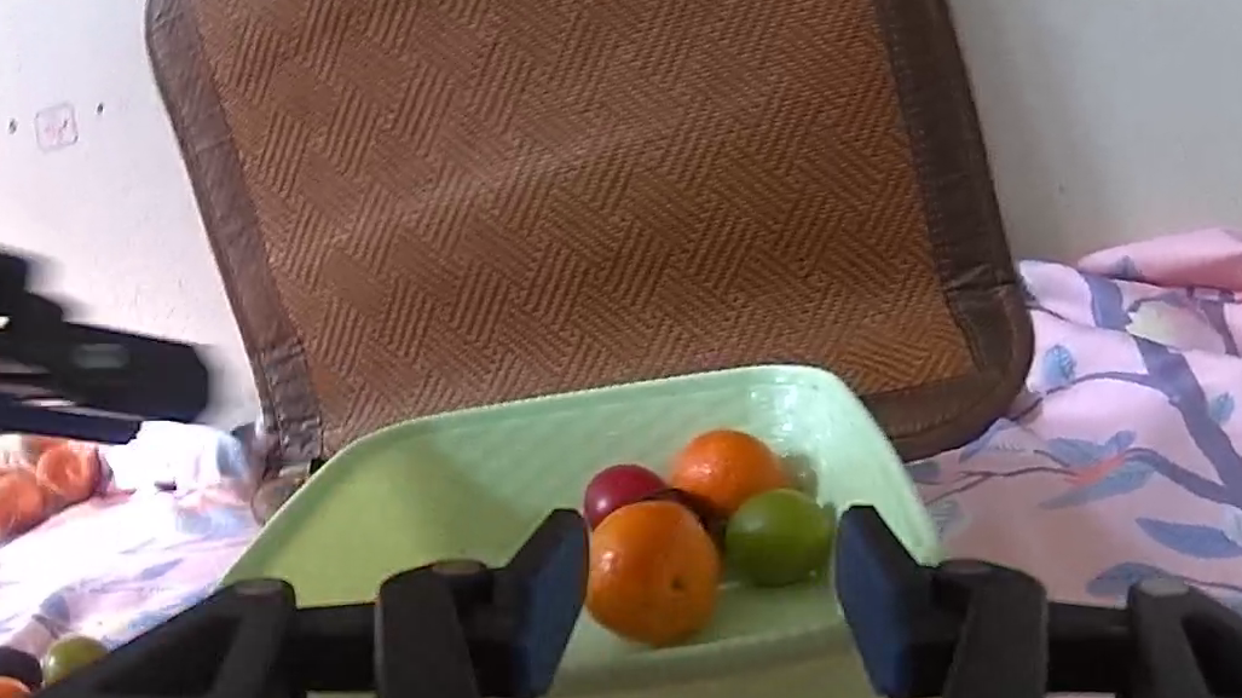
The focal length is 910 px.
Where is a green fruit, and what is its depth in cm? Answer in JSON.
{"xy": [780, 536], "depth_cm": 25.5}
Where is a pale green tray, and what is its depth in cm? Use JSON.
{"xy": [391, 509], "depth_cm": 29.6}
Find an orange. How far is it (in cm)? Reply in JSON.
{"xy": [653, 572], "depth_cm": 22.7}
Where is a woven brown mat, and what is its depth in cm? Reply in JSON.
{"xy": [584, 110], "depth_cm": 40.2}
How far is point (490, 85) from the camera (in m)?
0.40
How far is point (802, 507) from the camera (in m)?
0.26
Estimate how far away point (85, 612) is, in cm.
29.1
